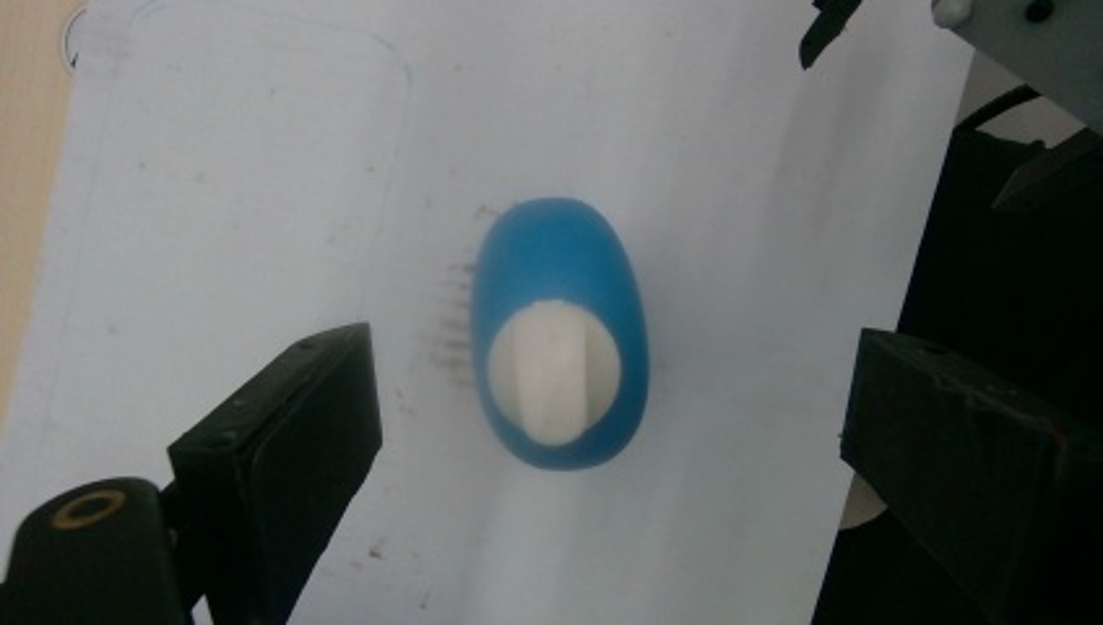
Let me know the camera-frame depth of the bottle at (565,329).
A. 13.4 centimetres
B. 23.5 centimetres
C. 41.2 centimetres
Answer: A
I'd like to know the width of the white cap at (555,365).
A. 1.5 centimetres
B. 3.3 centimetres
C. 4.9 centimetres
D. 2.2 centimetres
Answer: B
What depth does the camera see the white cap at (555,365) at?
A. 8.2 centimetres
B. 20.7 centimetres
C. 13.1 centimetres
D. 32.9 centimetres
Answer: C
